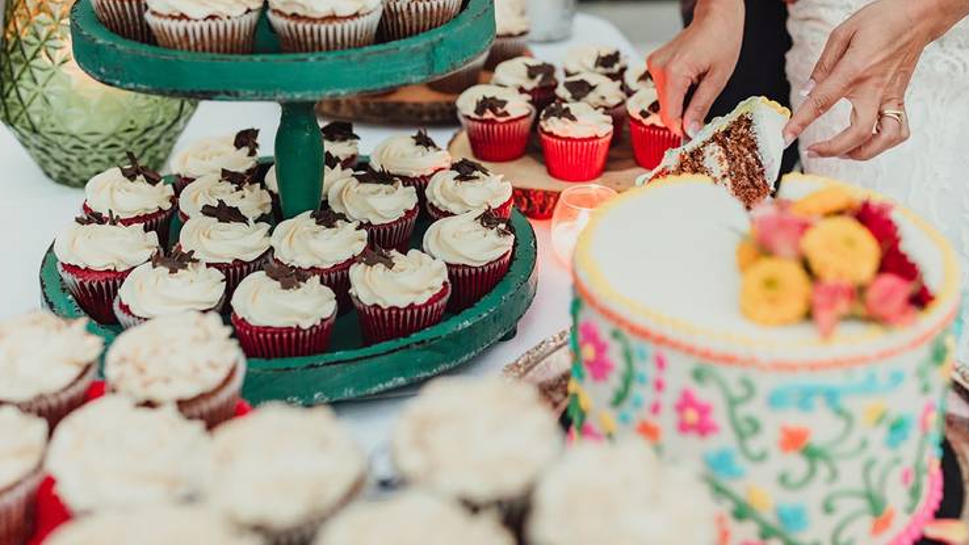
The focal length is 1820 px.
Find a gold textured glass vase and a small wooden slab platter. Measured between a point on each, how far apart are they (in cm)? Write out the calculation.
Gold textured glass vase: at (42, 20), depth ≈ 132.2 cm
Small wooden slab platter: at (550, 187), depth ≈ 133.7 cm
Offset across the image ≈ 39.1 cm
Depth offset = 133.7 − 132.2 = 1.5 cm
Total distance = √(offset across the image² + depth offset²) = √(39.1² + 1.5²) = 39.1 cm
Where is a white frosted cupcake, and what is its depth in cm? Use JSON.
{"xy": [477, 441], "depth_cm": 83.9}
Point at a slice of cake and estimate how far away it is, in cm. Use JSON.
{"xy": [735, 150], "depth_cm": 115.4}
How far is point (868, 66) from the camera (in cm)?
115.8
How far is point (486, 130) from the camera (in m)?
1.382
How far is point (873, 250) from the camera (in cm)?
87.4
